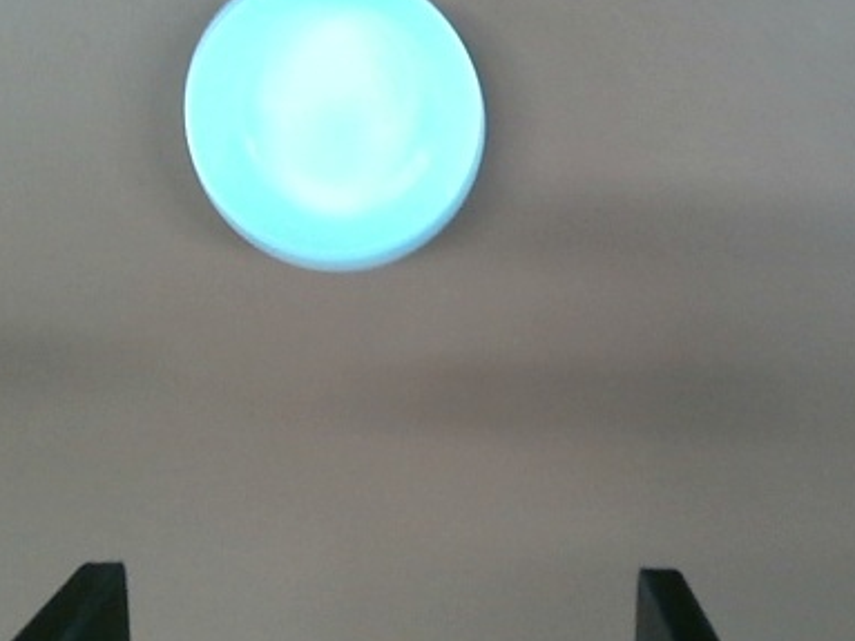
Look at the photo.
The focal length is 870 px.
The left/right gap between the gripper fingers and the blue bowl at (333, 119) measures 3.8 cm left.
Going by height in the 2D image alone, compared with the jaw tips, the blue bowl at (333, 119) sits higher.
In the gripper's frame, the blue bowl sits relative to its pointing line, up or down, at 10.2 cm up.
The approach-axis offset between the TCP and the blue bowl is 23.6 cm.
